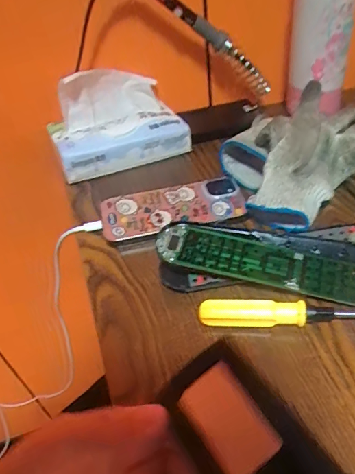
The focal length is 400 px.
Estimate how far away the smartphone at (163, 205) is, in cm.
40.3
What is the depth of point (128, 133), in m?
0.40
